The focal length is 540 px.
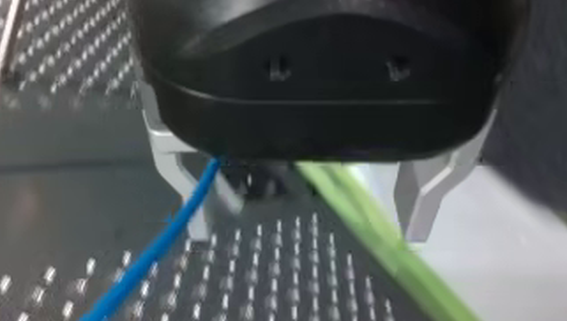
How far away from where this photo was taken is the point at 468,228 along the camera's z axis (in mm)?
522

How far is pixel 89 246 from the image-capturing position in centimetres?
26.5

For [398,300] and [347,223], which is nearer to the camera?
[398,300]

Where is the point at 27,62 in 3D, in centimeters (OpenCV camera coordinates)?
(-17.0, -6.5, 35.8)

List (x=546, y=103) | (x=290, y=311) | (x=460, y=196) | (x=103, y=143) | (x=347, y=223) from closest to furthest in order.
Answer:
(x=290, y=311), (x=103, y=143), (x=347, y=223), (x=460, y=196), (x=546, y=103)

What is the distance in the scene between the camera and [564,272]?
0.568m

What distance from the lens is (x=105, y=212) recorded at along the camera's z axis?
0.946ft

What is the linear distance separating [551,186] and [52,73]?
1.884 ft

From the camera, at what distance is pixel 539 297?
0.490m

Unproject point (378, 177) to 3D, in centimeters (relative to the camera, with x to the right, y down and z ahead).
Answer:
(8.6, 1.5, 48.7)

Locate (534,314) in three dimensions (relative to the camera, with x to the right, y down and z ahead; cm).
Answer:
(21.4, 13.2, 45.8)

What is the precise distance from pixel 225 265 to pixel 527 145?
477 millimetres

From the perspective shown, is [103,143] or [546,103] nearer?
[103,143]

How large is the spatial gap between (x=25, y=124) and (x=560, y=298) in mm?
481

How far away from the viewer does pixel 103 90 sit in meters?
0.379

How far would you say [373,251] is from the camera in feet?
1.306

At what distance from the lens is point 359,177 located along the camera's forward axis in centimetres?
46.7

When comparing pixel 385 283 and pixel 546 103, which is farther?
pixel 546 103

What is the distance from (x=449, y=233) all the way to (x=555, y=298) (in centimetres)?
12.3

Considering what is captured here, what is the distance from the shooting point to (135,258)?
0.900ft

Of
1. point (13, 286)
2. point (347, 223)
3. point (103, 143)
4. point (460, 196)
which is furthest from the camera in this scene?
point (460, 196)

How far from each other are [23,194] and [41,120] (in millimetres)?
66

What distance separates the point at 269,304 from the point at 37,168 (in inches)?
5.79
